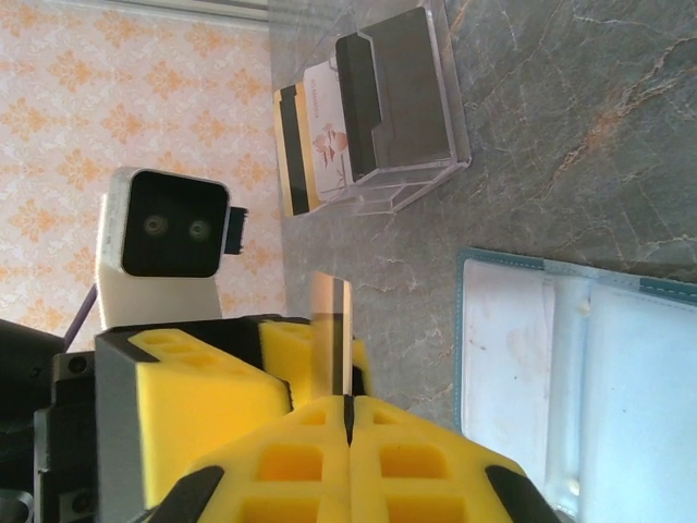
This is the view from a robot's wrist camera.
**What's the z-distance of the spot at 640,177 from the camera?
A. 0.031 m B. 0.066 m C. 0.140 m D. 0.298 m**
C

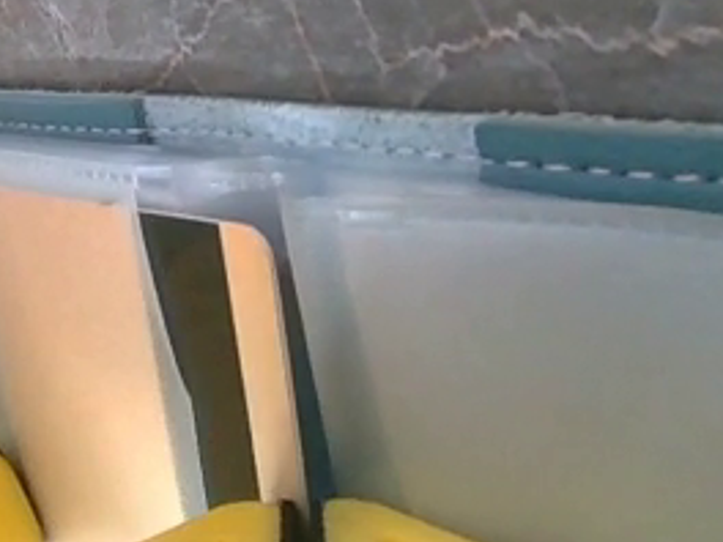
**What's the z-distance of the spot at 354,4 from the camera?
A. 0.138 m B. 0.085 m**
B

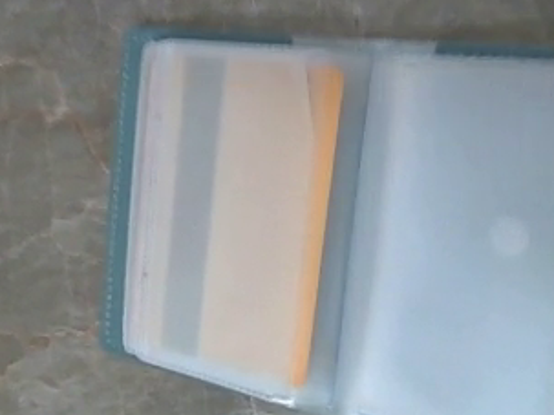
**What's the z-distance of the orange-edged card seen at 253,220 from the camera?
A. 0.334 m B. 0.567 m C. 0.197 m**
C

